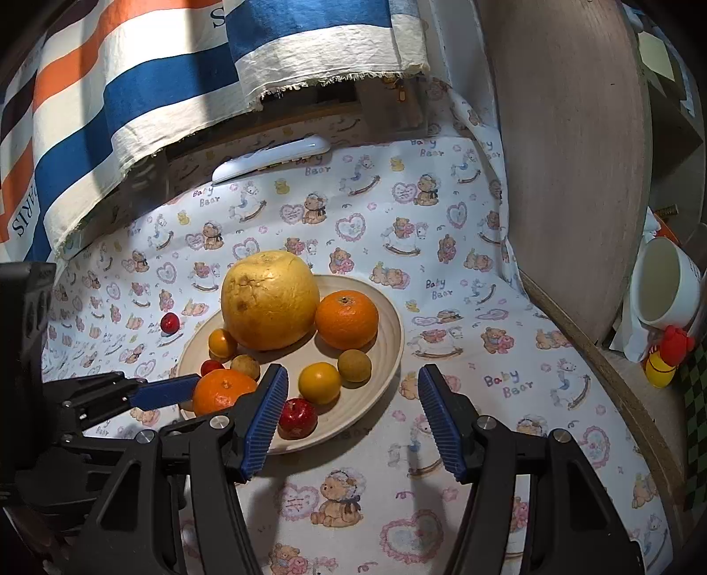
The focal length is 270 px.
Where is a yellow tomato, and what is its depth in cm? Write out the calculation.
Position in the image: (320, 380)
Edge pixels: (298, 383), (340, 383)
Size in pixels = 340 - 298 = 42 px
Real size ≈ 2.7 cm
Depth = focal length × real size / size in pixels = 270 × 2.7 / 42 = 17.4 cm
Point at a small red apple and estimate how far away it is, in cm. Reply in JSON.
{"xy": [298, 420], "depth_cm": 15.0}
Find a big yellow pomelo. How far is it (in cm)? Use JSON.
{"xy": [268, 292], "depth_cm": 19.1}
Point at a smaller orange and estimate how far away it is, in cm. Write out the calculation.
Position in the image: (347, 316)
Edge pixels: (315, 320), (378, 320)
Size in pixels = 378 - 315 = 63 px
Real size ≈ 4.8 cm
Depth = focal length × real size / size in pixels = 270 × 4.8 / 63 = 20.6 cm
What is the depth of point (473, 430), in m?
0.070
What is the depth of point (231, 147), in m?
0.343
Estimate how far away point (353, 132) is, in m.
0.338
